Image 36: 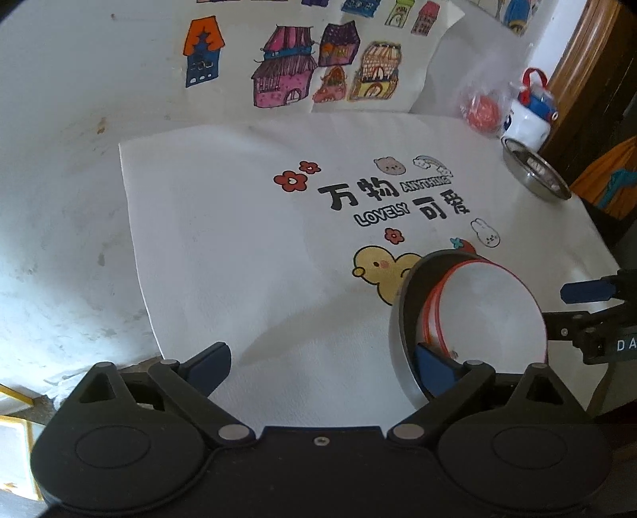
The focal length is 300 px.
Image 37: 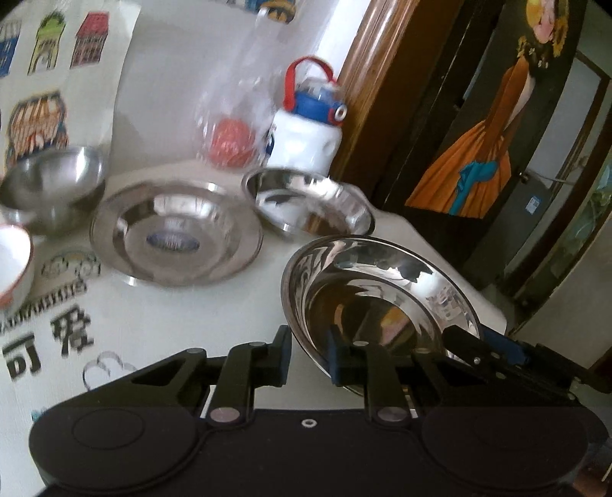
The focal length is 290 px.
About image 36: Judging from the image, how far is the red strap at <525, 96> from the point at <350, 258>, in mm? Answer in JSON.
{"answer_mm": 533}

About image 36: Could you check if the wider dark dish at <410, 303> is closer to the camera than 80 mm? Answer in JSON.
{"answer": false}

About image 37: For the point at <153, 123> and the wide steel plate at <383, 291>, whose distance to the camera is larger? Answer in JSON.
{"answer": "point at <153, 123>"}

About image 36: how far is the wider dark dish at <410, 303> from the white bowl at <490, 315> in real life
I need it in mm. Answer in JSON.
{"answer_mm": 56}

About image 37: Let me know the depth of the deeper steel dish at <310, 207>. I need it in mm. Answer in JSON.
{"answer_mm": 357}

